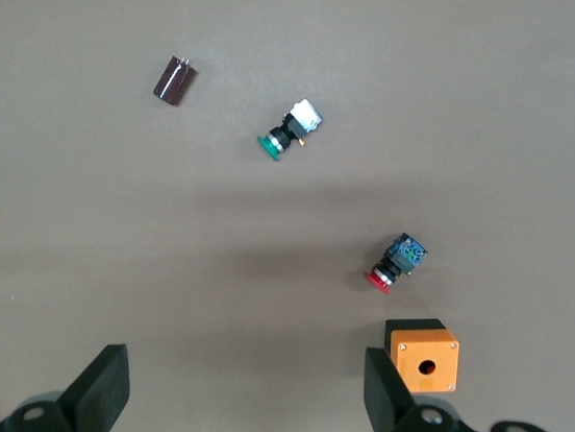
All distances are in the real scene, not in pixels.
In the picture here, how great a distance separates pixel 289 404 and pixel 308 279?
7.84 inches

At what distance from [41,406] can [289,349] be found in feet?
1.61

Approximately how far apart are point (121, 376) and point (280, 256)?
16.00 inches

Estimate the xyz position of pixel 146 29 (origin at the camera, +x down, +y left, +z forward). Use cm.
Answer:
(-22.7, 17.3, 48.1)

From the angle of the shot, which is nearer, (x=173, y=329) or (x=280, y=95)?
(x=280, y=95)

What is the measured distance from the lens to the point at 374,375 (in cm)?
13.4

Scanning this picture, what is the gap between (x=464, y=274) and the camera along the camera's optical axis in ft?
1.84

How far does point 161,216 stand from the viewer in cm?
53.4

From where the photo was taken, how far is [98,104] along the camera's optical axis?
0.50 meters

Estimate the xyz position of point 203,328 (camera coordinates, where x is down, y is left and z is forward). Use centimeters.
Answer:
(15.9, 11.9, 57.1)

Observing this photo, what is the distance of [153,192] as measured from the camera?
20.72 inches

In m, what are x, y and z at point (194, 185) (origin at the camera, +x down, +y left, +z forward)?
(-0.040, 0.123, 0.525)

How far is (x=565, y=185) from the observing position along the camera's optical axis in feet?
1.75

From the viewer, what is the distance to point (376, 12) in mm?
482

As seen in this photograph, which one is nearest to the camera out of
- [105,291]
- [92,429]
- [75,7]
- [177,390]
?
[92,429]

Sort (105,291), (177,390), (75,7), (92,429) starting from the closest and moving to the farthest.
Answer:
1. (92,429)
2. (75,7)
3. (105,291)
4. (177,390)

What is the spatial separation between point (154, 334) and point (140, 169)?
235 mm

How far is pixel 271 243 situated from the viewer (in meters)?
0.55

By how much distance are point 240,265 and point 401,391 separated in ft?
1.46

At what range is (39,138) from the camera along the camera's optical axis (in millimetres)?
507

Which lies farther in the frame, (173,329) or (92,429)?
(173,329)

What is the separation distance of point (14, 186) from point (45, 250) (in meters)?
0.10

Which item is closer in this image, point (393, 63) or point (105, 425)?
point (105, 425)
